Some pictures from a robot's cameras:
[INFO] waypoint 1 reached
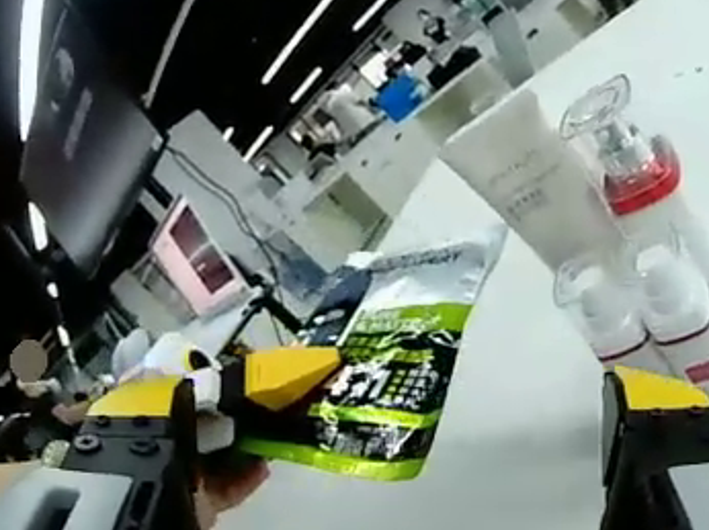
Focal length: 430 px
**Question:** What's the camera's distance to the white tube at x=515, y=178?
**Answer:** Close to 200 mm.

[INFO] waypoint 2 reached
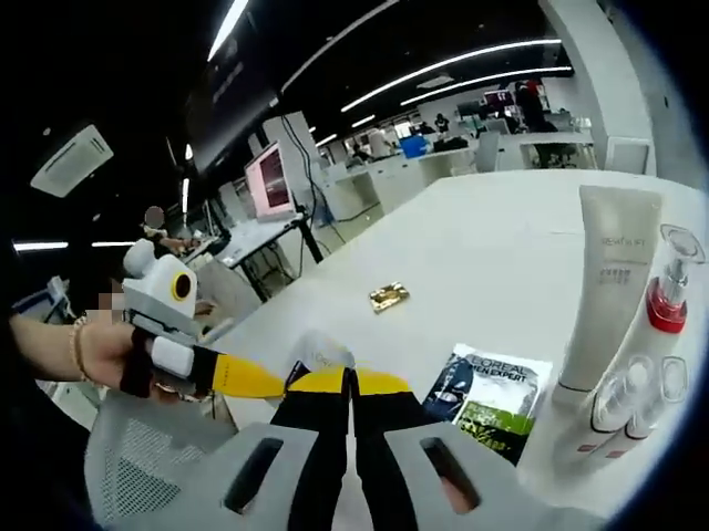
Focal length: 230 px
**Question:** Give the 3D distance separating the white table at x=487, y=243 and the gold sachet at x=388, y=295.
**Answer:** roughly 228 mm

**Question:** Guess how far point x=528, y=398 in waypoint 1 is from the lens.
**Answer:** 301 mm from the camera.

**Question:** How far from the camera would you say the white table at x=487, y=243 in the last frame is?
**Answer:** It's about 406 mm away.

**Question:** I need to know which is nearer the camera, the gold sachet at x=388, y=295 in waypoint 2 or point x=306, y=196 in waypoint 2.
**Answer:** That's the gold sachet at x=388, y=295 in waypoint 2.

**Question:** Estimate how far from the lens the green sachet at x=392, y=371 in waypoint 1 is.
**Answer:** 193 mm from the camera.

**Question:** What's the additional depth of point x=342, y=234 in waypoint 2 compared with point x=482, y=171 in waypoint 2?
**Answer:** Point x=342, y=234 in waypoint 2 is farther by 1665 mm.

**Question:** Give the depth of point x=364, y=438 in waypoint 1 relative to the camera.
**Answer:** Point x=364, y=438 in waypoint 1 sits about 172 mm away.

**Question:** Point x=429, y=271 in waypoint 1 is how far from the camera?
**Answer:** Close to 236 mm.

